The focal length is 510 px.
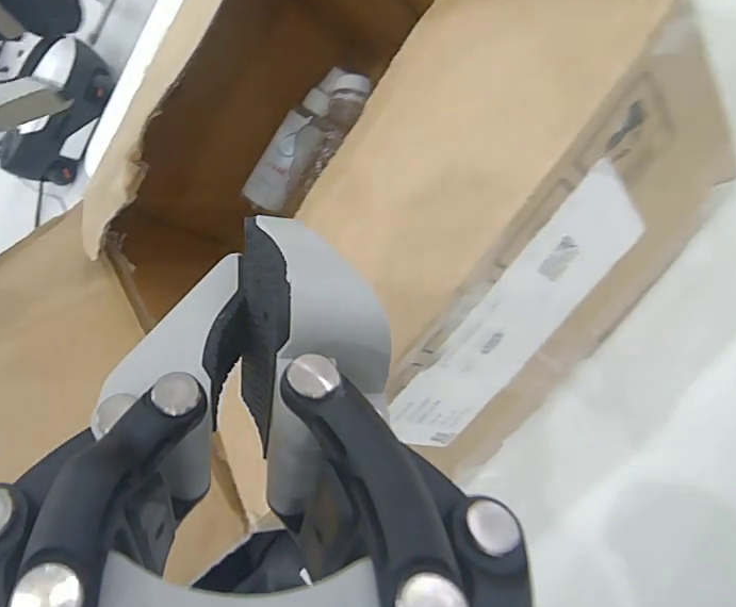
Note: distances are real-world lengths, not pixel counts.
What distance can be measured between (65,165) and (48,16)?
2.138m

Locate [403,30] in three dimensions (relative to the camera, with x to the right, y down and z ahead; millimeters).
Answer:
(22, -170, 317)

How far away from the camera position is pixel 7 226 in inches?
95.57

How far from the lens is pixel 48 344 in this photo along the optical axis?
0.285 meters

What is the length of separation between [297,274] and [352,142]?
0.157 meters

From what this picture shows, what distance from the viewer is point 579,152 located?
16.7cm

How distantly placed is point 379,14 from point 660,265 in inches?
8.37

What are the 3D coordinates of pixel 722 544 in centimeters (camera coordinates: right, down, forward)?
(15.6, 10.7, 25.8)

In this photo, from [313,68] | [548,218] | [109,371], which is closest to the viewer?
[548,218]

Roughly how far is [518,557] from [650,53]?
0.146 m

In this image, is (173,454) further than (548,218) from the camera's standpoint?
No

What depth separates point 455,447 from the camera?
0.270 meters

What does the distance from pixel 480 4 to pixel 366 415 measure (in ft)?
0.591

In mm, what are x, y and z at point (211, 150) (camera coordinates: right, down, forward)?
(-131, -126, 405)

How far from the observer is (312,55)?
1.361 ft

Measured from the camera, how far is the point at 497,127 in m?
0.179

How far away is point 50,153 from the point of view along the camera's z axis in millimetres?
1920

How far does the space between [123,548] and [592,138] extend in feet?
0.539

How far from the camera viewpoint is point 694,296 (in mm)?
281

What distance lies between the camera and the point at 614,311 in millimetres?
274

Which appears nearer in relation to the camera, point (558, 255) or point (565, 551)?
point (558, 255)

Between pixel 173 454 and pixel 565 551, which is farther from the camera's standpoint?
pixel 565 551

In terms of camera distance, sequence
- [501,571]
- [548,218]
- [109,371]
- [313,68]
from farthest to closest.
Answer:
1. [313,68]
2. [109,371]
3. [548,218]
4. [501,571]
